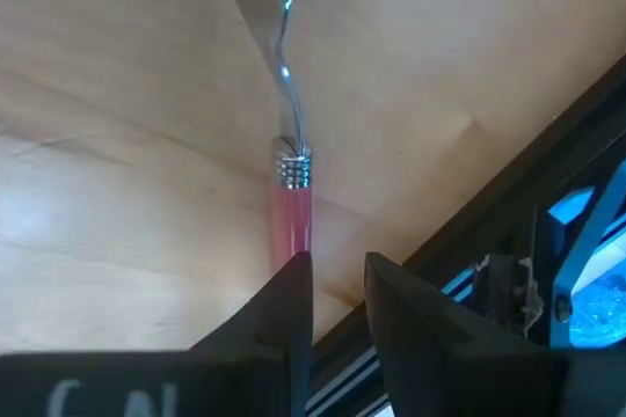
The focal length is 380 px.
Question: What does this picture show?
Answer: A utensil with a pink handle and a wavy metal shaft lies on a light wooden surface, seen past the dark fingers of a gripper.

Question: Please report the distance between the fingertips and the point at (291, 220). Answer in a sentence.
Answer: The gap from the gripper tips to the point at (291, 220) is around 2.3 cm.

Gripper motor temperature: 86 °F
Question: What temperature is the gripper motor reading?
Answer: 86 °F

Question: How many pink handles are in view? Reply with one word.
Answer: One

